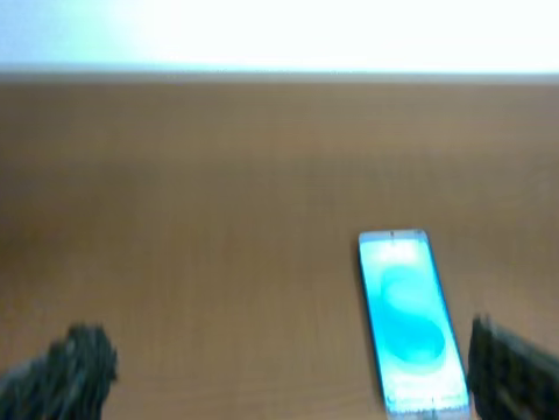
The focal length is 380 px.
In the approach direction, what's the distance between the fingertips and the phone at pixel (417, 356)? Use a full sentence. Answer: The forward distance from the fingertips along the gripper's pointing direction to the phone at pixel (417, 356) is 17.1 centimetres.
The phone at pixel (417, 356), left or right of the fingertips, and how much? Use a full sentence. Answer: Lining my fingers up with the phone at pixel (417, 356) takes a sideways move of 11.0 centimetres to the right.
